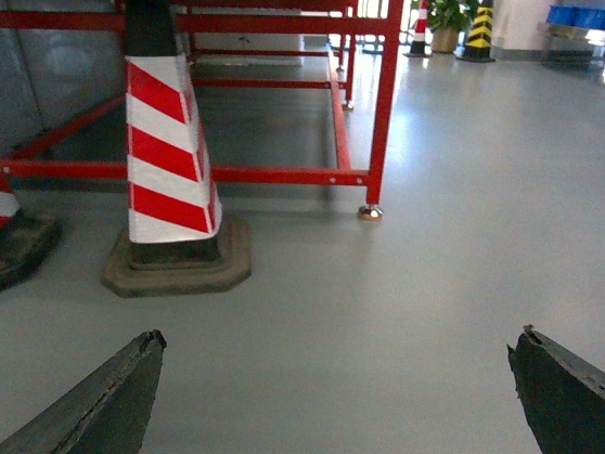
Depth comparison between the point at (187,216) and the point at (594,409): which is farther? The point at (187,216).
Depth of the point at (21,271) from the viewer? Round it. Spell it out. One hundred four centimetres.
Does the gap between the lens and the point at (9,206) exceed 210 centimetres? No.
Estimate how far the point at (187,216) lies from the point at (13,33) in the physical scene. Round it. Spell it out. One hundred twenty-four centimetres.
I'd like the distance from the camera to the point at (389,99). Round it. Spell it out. One hundred twenty centimetres.
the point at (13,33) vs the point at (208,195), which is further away The point at (13,33).
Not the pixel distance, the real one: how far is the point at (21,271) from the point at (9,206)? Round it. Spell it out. Twenty centimetres.
